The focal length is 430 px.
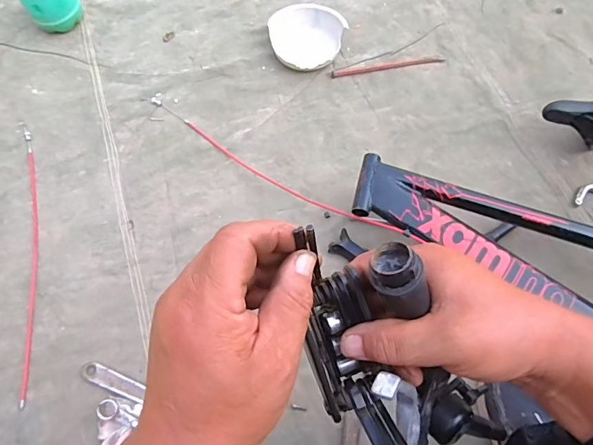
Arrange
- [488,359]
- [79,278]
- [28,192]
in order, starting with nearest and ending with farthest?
[488,359]
[79,278]
[28,192]

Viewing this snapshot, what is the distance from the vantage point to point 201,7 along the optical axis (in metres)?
1.12

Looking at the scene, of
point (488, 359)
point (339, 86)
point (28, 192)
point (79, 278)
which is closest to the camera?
point (488, 359)

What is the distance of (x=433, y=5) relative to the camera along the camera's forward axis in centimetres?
113.1

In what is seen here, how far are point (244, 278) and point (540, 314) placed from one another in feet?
0.57

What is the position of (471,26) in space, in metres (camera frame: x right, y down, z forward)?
(0.446, -0.500, 1.105)

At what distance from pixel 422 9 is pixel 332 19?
26.7cm

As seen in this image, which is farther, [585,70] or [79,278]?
[585,70]

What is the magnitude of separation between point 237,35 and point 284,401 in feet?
3.41

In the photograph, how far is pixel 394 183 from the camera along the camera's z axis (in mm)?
782

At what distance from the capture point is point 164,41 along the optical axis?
1080mm

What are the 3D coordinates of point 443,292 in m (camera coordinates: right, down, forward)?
(0.083, 0.040, 0.244)

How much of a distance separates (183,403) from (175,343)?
0.03 meters

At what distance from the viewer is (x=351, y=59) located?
1060 millimetres

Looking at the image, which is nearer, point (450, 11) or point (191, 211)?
point (191, 211)

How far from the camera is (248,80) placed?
3.366ft

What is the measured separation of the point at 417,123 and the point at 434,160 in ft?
0.33

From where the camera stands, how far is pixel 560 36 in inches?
42.95

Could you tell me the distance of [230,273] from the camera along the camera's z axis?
201 mm

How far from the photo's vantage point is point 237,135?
96.5 centimetres

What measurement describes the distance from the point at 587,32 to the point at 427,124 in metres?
0.54

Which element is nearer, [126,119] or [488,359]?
[488,359]

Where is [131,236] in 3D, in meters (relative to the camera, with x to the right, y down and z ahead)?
(-0.331, 0.029, 0.868)
